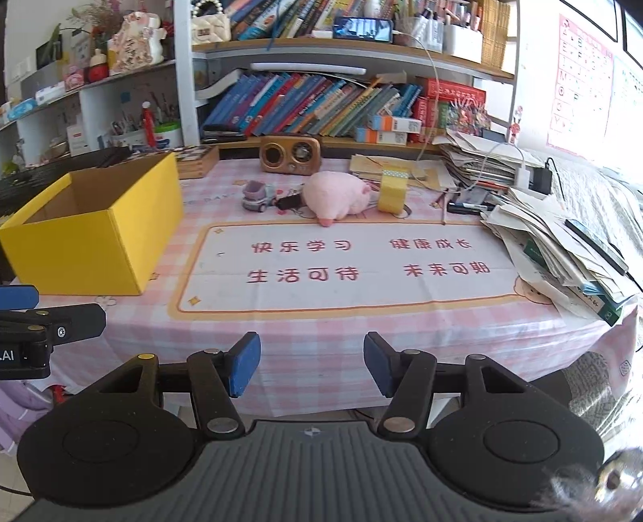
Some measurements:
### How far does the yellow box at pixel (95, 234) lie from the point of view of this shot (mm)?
I'd estimate 269mm.

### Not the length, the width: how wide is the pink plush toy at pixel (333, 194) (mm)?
98mm wide.

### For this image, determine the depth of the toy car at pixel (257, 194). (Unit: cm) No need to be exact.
Maybe 49cm.

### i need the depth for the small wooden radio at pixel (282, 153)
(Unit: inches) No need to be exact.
Maybe 25in.

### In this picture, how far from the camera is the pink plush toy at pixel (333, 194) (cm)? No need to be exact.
44cm.

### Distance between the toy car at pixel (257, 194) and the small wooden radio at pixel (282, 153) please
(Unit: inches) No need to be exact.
8in or so.

